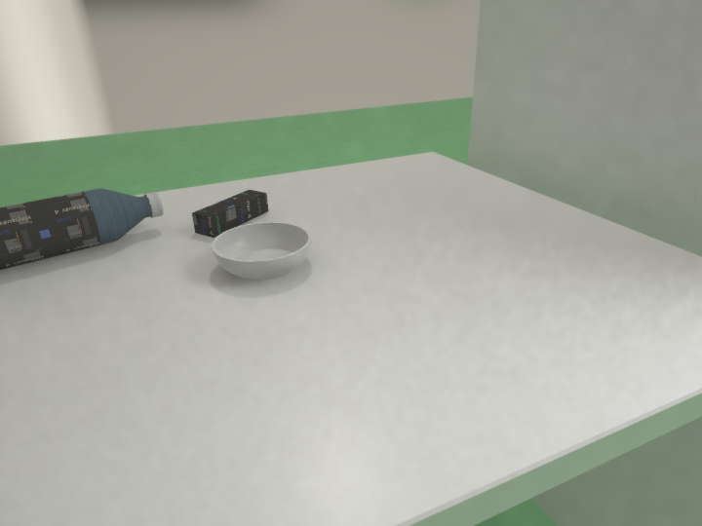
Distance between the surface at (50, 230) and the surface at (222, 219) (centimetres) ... 18.2
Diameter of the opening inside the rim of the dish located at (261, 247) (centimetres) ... 9.7
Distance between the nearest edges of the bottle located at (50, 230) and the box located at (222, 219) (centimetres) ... 3.9
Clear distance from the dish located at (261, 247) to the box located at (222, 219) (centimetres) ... 5.2
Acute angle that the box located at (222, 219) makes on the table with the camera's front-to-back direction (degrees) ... 32
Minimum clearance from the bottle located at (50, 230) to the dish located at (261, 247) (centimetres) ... 11.8
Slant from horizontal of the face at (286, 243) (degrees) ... 50
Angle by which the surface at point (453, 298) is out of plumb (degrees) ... 90
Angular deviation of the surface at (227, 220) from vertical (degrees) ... 0
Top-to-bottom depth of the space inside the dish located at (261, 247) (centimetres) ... 2.6
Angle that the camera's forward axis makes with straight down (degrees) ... 64
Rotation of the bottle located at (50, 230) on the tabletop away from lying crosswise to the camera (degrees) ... 37
